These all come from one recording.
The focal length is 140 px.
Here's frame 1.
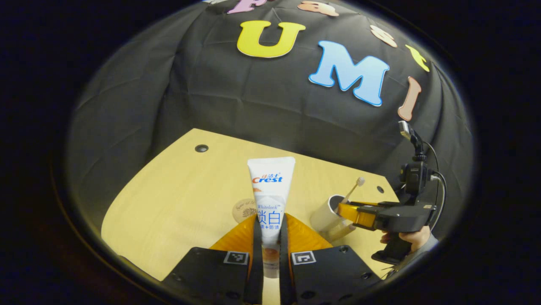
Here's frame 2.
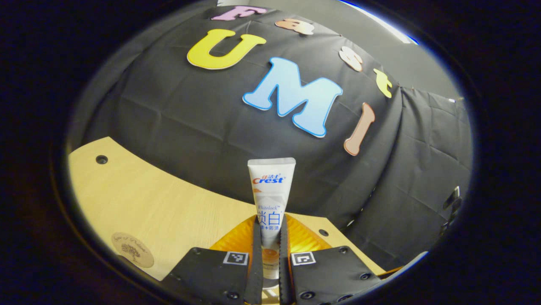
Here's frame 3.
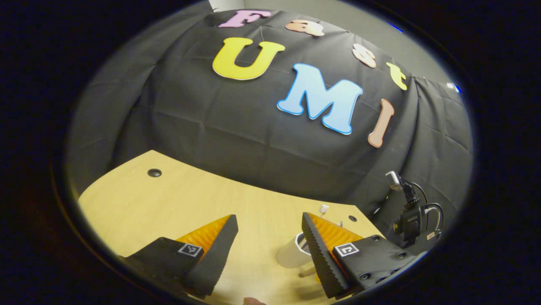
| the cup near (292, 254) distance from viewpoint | 22.4 cm |
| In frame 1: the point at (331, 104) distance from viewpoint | 66.2 cm |
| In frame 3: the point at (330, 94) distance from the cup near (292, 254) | 82.2 cm |
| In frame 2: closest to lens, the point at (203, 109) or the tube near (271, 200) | the tube near (271, 200) |
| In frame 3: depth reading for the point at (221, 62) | 59.0 cm |
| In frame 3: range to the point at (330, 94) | 65.0 cm |
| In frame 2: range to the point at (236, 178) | 62.8 cm |
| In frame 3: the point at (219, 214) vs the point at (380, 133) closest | the point at (219, 214) |
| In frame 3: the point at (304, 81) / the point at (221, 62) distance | 49.9 cm |
